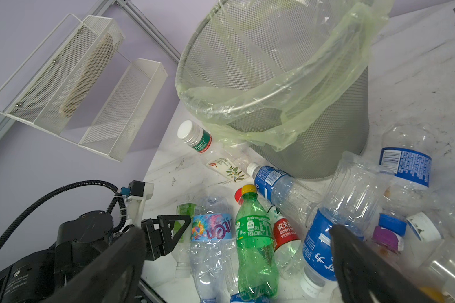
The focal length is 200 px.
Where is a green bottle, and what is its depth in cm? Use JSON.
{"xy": [258, 271], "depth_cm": 28.5}
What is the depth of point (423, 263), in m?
0.251
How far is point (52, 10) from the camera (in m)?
0.571
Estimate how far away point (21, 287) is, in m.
0.263
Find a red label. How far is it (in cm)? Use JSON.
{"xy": [285, 234], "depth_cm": 32.7}
